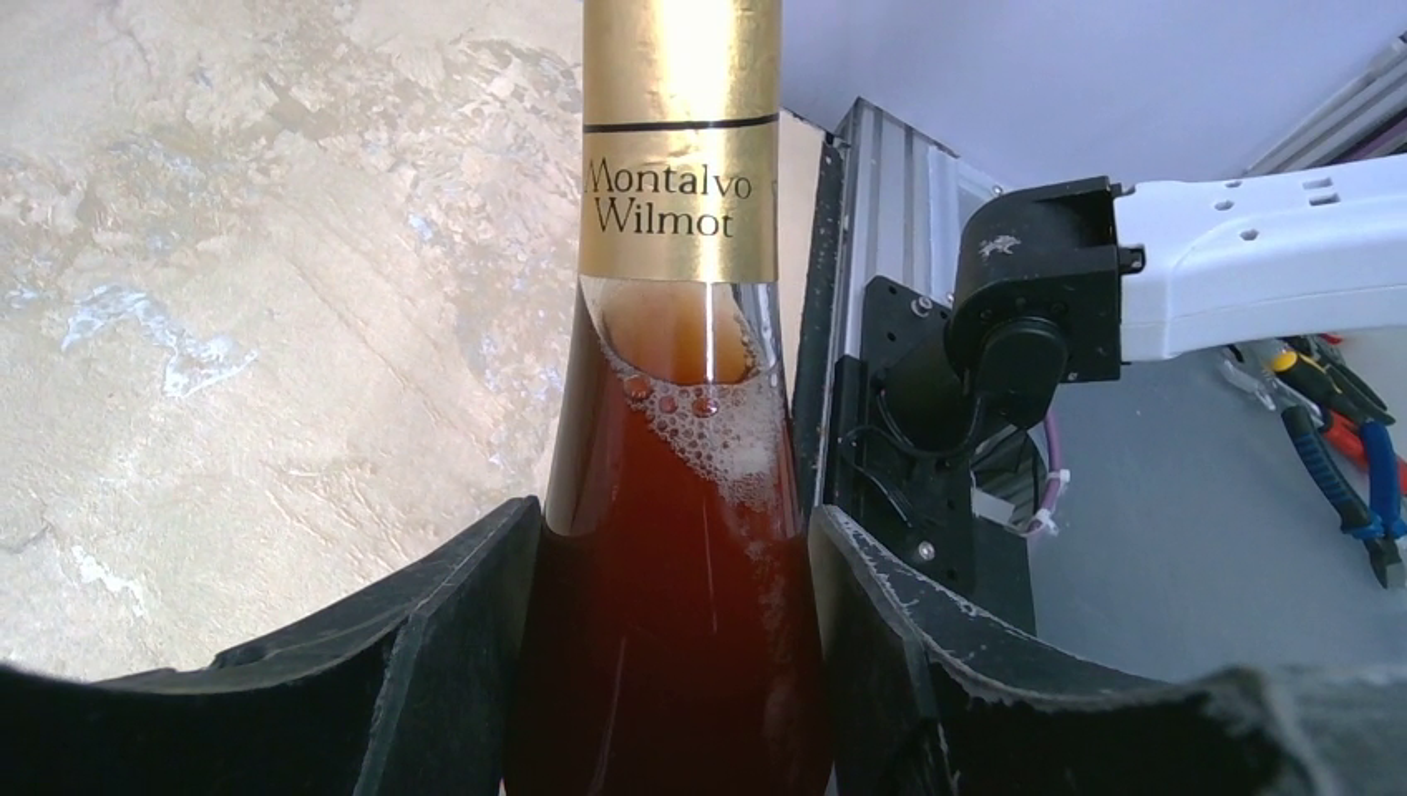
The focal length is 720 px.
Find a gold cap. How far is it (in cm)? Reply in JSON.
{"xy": [681, 58], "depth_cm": 9.3}
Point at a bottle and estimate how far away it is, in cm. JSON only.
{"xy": [671, 679], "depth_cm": 10.1}
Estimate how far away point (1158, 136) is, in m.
0.553
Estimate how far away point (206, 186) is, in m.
0.303
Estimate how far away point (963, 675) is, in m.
0.065
